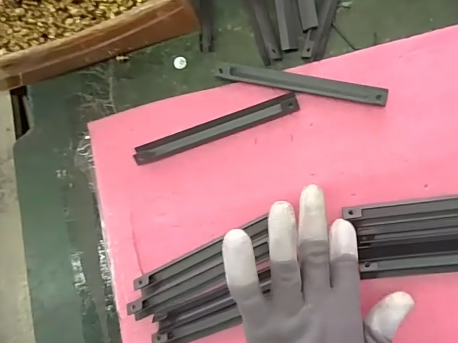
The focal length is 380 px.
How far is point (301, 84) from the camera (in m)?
0.313
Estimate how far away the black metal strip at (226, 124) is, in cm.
32.5
